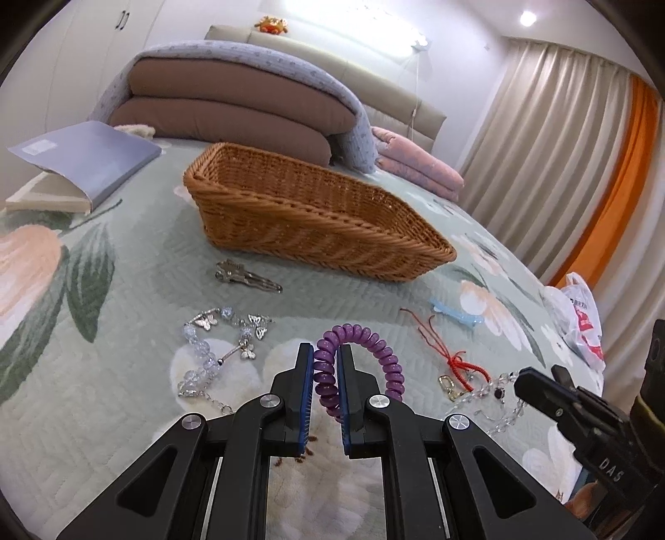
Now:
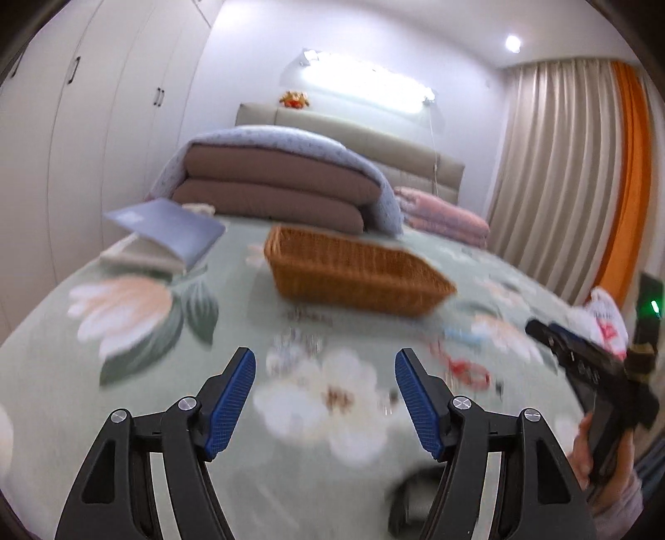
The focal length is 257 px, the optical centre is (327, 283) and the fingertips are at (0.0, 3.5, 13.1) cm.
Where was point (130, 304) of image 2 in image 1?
[14, 270]
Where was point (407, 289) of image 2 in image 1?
[389, 243]
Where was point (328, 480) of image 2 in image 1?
out of view
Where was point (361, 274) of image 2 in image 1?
[326, 215]
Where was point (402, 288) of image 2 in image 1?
[382, 240]
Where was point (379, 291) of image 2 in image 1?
[351, 243]
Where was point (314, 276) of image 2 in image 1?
[257, 212]
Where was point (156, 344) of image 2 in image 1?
[27, 338]
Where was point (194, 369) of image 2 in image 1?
[66, 380]
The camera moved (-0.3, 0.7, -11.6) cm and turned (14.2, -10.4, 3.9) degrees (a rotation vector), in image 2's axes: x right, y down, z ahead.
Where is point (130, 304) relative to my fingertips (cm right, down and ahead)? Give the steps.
In image 1: (14, 270)
Lens distortion: too large to triangulate
Depth by eye ≈ 24.3 cm
Right of the camera ≈ -23.9 cm
Down from the camera ≈ 2.5 cm
From the fingertips = (right, down, depth) − fingertips = (-23.9, 2.5, 24.3) − (0.0, 3.5, 13.1) = (-23.9, -1.0, 11.2) cm
Is that point where the fingertips would close? no
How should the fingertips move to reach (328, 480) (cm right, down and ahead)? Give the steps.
In image 1: out of view, so can't triangulate
Depth by eye ≈ 13.7 cm
Right of the camera ≈ 0.1 cm
Down from the camera ≈ 13.3 cm
From the fingertips = (right, down, depth) − fingertips = (0.1, 13.3, 13.7) − (0.0, 3.5, 13.1) = (0.1, 9.8, 0.6) cm
Is that point where the fingertips would close? no
